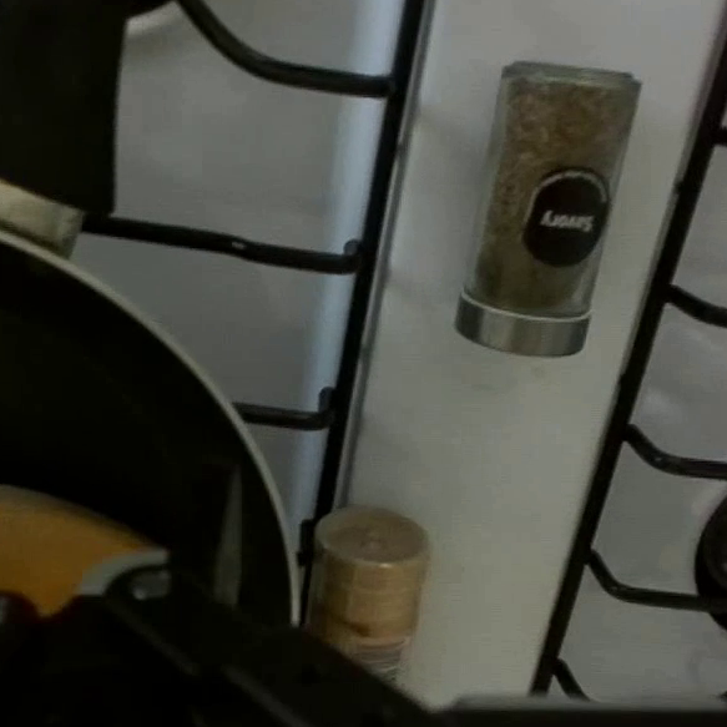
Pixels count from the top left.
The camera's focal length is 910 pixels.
what is distance of the round black label to the camera
Answer: 29.1 cm
width of the round black label?
Answer: 2.5 cm
